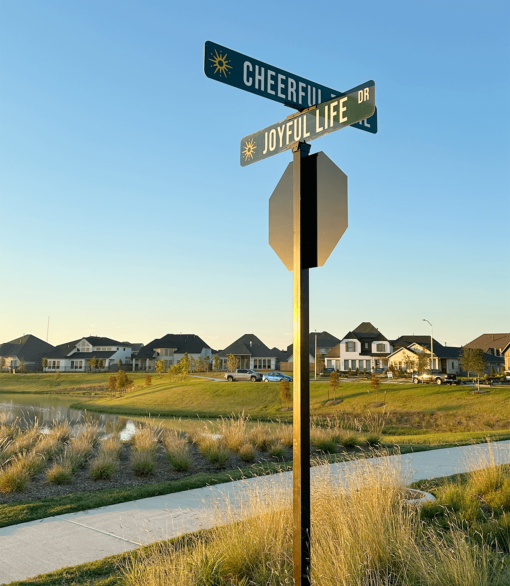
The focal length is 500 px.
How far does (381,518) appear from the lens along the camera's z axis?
4918 millimetres

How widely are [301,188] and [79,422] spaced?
2030cm

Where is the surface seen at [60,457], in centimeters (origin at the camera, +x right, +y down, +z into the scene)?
(-391, 332, 1008)

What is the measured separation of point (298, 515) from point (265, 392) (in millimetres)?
41581

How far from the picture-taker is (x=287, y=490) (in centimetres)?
595

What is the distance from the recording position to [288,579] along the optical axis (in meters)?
4.17

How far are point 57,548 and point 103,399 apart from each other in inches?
1868

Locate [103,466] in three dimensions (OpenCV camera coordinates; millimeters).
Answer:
(-2851, 3272, 9414)

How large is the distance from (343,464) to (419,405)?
1127 inches

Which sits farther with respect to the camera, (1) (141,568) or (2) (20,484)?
(2) (20,484)

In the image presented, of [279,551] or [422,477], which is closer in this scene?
[279,551]

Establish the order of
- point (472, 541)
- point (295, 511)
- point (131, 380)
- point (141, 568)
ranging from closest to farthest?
point (295, 511) < point (141, 568) < point (472, 541) < point (131, 380)

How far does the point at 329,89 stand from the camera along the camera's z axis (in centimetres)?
417

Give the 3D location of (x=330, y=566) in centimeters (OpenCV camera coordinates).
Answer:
(61, 224, 409)

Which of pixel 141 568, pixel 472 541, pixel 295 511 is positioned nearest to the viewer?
pixel 295 511

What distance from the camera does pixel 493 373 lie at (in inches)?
2447

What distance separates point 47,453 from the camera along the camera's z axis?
10.6m

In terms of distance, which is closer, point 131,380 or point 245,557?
point 245,557

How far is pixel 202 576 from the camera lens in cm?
417

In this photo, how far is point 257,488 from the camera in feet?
18.5

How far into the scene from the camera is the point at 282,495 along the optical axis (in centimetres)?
548

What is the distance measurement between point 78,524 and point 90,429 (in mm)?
6141

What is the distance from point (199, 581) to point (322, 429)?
32.2 feet
